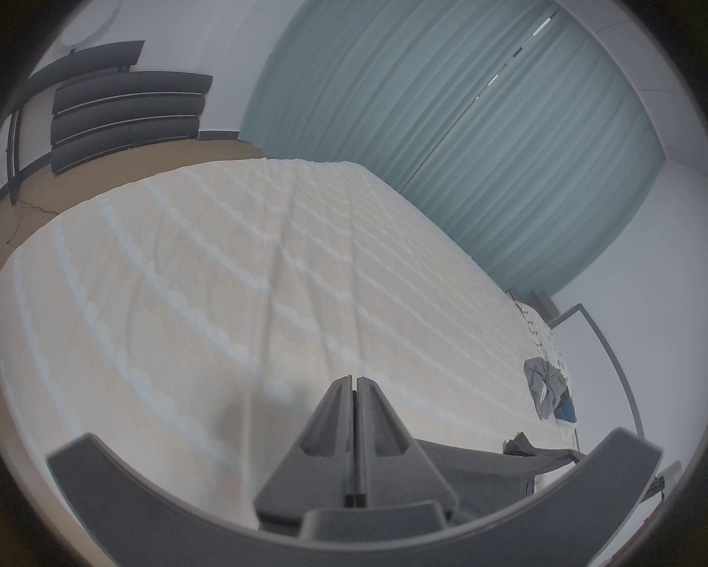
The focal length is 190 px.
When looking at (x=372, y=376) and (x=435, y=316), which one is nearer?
(x=372, y=376)

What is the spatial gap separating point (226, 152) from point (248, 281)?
192.2cm

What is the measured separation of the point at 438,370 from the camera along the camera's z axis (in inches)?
11.20

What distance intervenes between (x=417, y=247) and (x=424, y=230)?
27.1 centimetres

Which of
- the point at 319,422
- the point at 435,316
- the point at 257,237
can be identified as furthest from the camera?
the point at 435,316

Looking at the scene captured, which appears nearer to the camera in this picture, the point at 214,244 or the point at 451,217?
the point at 214,244

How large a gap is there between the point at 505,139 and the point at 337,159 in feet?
4.256

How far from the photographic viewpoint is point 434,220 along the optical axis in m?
1.384

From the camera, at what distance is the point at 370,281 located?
0.330m

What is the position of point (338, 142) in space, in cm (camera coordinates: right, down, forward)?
(-12.1, -115.4, 134.1)

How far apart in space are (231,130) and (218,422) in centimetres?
252.0

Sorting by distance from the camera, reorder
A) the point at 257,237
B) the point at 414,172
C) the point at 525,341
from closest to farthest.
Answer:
the point at 257,237, the point at 525,341, the point at 414,172

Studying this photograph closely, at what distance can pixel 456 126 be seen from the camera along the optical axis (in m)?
0.994

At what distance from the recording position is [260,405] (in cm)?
13.4

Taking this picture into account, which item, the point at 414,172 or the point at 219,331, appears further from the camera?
the point at 414,172

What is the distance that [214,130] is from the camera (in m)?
1.336

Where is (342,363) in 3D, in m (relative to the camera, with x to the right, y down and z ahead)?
(-0.012, 0.089, 0.204)

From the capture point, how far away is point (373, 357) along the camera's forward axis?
0.233 m

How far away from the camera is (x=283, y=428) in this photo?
0.435 feet

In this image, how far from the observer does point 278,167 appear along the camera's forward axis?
434mm

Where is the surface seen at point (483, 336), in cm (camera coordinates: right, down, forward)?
(36.4, 14.9, 46.2)

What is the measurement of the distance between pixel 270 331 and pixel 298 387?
0.062m

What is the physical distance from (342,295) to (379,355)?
3.82 inches
